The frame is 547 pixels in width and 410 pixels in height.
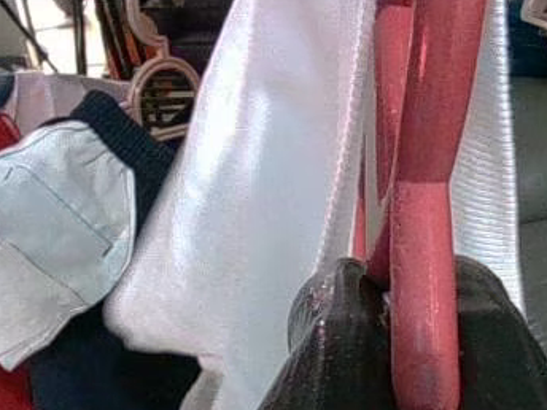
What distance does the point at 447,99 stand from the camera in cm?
6.4

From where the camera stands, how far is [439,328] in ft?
0.203

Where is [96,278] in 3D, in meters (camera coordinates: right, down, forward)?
(-0.129, 0.056, 0.489)

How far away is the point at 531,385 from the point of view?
0.195 feet

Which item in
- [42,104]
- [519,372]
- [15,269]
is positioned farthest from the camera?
[42,104]

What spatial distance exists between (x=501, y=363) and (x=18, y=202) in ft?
1.473

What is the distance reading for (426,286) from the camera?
6.4 cm

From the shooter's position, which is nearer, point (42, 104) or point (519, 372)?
point (519, 372)

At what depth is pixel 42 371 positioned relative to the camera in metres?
0.530

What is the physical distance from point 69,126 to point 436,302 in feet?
1.509

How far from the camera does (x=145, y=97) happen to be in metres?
0.535

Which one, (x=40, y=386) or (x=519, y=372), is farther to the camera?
(x=40, y=386)

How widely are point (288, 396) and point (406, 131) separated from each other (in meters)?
0.030

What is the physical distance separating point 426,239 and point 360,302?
12mm

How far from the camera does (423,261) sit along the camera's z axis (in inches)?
2.56

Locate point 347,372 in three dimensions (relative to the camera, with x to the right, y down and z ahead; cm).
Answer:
(0.7, 1.7, 6.3)

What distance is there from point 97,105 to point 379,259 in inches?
18.05

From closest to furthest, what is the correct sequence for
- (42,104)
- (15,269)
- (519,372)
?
(519,372), (15,269), (42,104)

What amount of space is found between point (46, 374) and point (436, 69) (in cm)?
52.8

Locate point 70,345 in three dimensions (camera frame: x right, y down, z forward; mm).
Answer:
(-163, 116, 538)

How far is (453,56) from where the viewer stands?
0.208 feet

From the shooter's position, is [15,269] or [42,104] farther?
[42,104]

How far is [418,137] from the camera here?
0.066 metres
